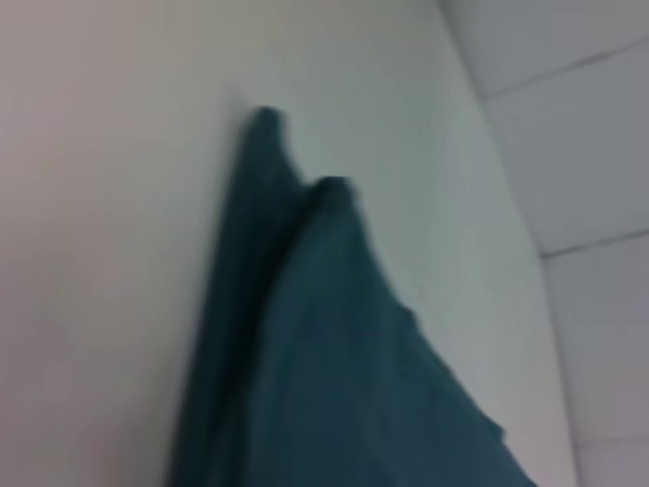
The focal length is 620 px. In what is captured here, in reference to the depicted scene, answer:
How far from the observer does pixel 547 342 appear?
0.941 metres

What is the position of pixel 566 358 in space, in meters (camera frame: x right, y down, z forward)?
(0.414, 0.186, 1.040)

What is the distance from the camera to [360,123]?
419 mm

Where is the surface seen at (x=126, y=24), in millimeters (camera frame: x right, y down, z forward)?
(-67, -78, 219)

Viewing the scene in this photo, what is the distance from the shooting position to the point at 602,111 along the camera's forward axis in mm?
954

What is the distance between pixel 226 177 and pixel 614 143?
90.6 cm

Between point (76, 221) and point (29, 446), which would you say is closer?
point (29, 446)

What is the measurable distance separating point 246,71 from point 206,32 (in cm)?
3.0

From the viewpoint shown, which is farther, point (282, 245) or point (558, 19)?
point (558, 19)

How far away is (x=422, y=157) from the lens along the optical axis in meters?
0.546

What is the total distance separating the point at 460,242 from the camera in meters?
0.590

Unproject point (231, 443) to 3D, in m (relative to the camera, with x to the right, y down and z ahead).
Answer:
(-0.029, 0.066, 0.210)

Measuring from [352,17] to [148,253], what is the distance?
12.89 inches

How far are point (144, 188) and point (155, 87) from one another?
0.142 ft

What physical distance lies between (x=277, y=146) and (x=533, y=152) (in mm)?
825

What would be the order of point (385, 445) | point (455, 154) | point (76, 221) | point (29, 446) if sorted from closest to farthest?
point (29, 446) → point (76, 221) → point (385, 445) → point (455, 154)

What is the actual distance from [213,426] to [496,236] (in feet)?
2.054

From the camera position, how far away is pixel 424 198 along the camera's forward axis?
1.689 ft

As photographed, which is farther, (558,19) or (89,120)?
(558,19)

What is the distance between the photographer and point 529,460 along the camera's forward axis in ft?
2.034

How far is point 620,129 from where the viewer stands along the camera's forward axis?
0.972m

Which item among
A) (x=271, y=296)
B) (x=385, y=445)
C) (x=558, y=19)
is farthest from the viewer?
(x=558, y=19)

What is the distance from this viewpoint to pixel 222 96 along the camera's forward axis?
26.5 cm
